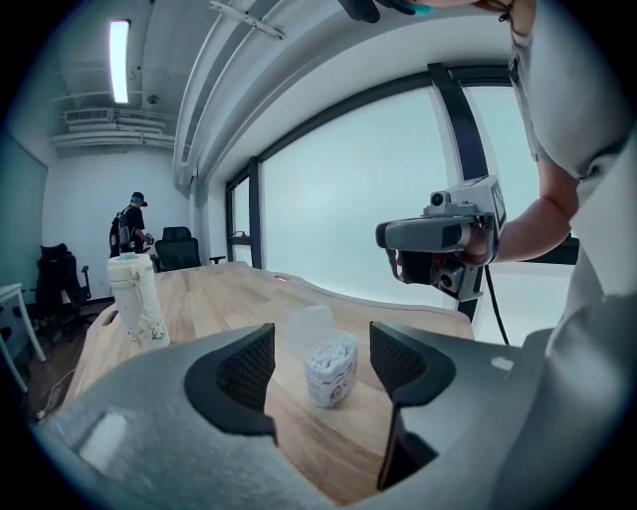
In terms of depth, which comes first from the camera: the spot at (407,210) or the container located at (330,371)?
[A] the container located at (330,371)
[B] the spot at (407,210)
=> A
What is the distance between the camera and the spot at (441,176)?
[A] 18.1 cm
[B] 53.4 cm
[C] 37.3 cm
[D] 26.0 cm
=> B
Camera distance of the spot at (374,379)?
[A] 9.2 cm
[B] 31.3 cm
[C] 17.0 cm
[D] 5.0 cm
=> C
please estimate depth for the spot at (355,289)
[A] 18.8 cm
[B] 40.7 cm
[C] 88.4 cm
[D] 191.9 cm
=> C
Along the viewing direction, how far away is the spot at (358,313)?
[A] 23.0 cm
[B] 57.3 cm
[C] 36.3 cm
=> C
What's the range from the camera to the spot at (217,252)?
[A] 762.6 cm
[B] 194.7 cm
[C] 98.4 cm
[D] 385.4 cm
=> B
